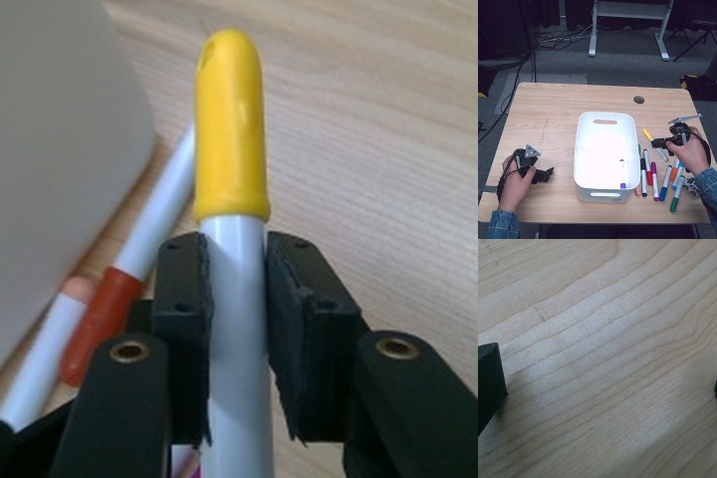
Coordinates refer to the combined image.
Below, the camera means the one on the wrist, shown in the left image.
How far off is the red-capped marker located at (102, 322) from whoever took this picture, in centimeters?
17.7 cm.
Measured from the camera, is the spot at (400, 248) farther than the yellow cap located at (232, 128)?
Yes.
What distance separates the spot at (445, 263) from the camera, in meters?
0.180 m.
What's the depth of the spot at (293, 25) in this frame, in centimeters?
23.0 cm.
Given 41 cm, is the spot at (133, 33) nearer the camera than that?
Yes.
